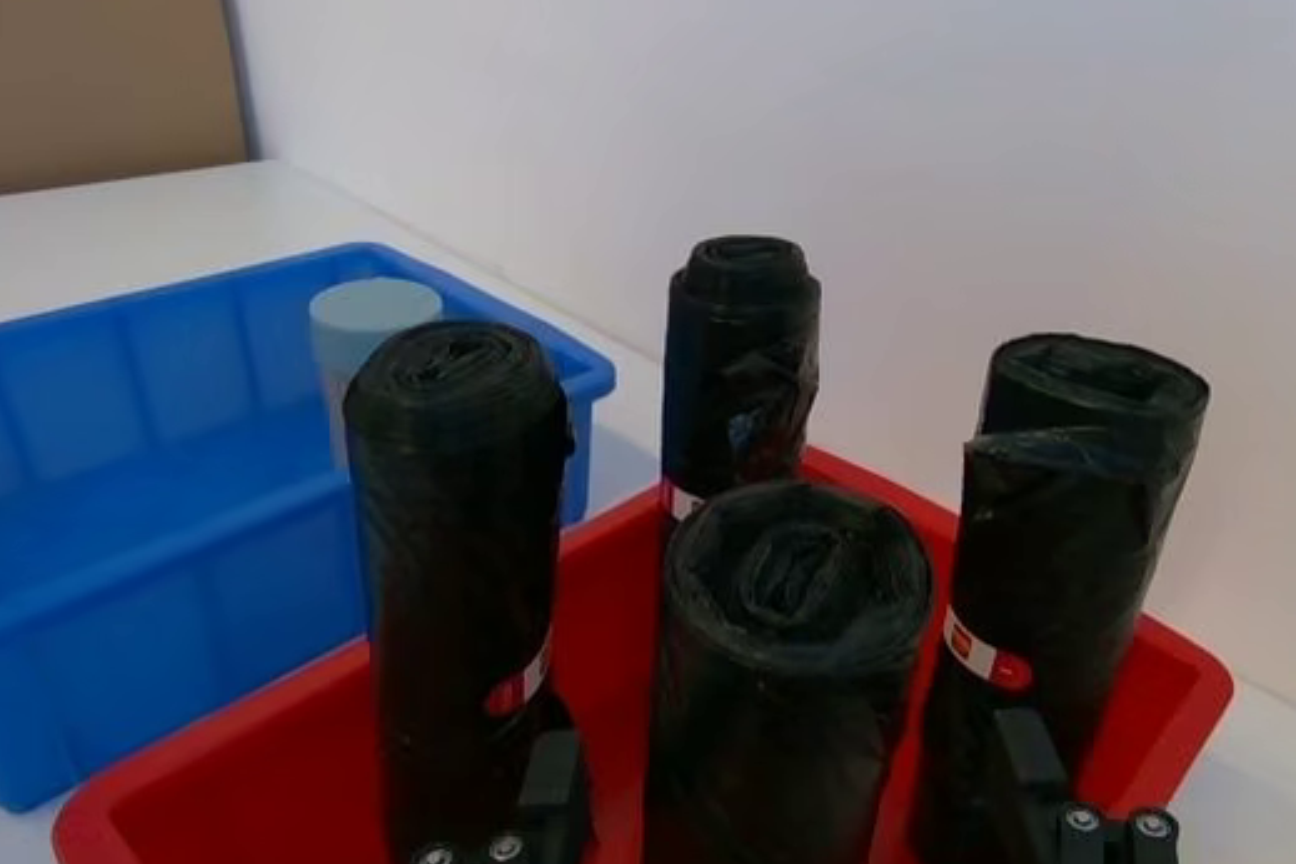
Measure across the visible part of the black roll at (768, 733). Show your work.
Physical size ≈ 3.7 cm
Opposite edges: (653, 723), (895, 744)
Size in the image = √((895 − 653)² + (744 − 723)²) = 243 px
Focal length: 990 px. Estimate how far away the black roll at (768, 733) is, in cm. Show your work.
Distance from the camera = focal length × physical size ÷ size in the image = 990 × 3.7 ÷ 243 = 15.1 cm
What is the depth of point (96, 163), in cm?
68.8
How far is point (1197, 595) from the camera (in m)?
0.381
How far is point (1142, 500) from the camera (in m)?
0.205
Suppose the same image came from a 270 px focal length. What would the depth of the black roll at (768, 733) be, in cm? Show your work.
Distance from the camera = focal length × physical size ÷ size in the image = 270 × 3.7 ÷ 243 = 4.1 cm
